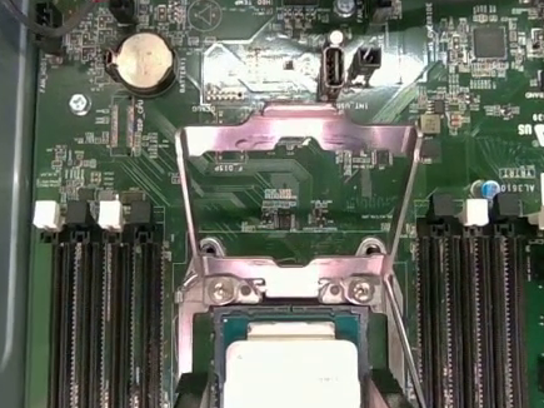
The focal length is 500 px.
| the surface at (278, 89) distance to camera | 17.6 cm |
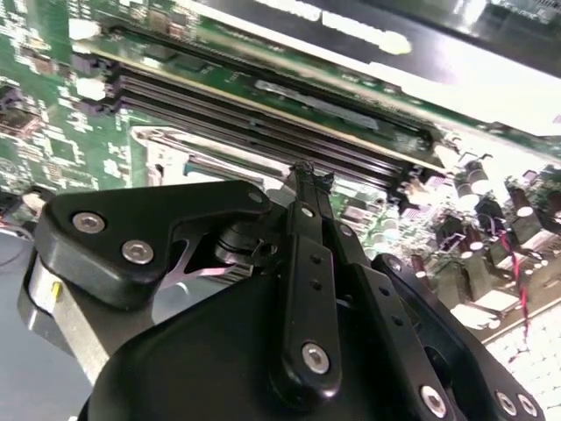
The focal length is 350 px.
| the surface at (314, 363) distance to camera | 6.1 cm |
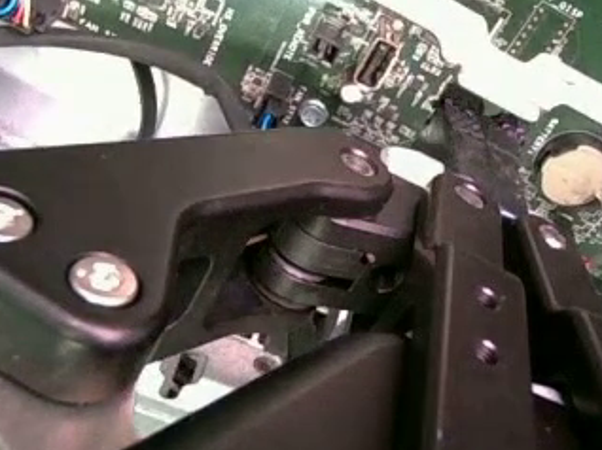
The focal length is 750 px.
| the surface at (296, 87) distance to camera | 20.2 cm |
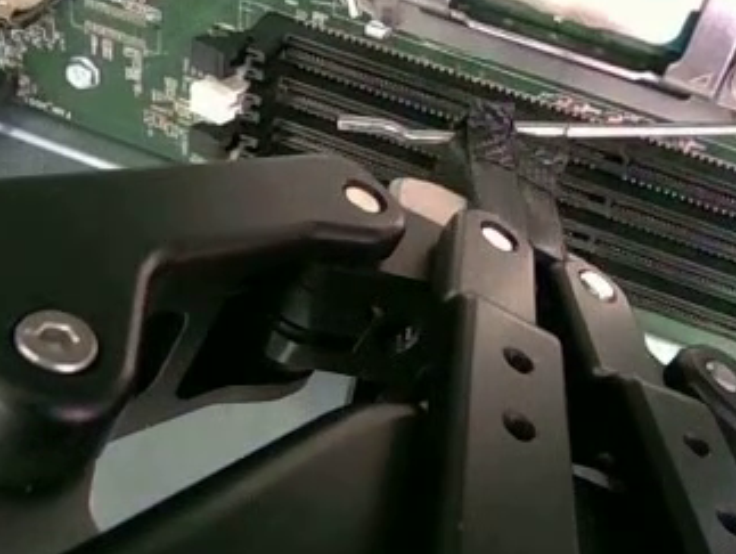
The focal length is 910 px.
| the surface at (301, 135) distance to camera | 19.2 cm |
